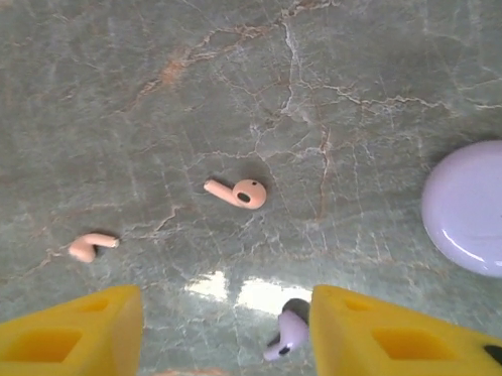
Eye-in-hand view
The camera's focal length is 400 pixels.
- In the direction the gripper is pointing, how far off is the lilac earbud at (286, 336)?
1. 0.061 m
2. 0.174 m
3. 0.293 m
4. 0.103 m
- 1.
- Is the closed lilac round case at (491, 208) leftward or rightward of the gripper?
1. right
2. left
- 1.
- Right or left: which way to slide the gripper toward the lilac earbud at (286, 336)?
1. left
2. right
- 2.
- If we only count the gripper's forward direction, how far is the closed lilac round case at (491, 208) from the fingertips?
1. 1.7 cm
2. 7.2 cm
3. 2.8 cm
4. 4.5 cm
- 4.
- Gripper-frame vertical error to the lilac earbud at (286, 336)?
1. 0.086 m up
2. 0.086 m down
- 2.
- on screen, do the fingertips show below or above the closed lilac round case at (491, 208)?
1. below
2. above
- 1.
